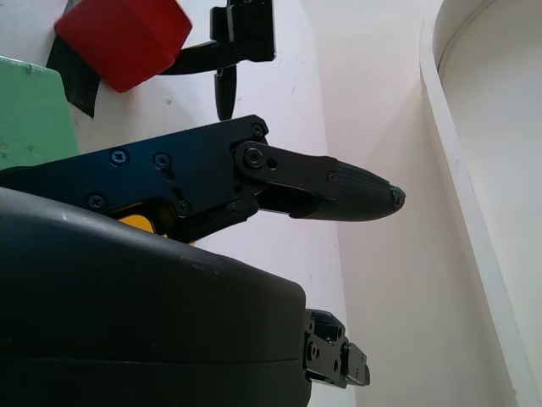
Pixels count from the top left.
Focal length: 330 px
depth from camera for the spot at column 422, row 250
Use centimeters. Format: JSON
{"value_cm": 79.4}
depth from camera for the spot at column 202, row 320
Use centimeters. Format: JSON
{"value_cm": 6.6}
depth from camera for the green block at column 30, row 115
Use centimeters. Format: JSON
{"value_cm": 10.9}
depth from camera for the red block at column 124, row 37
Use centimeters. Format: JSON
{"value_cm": 17.2}
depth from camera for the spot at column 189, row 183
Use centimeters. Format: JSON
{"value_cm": 8.5}
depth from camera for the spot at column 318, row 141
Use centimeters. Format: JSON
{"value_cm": 72.2}
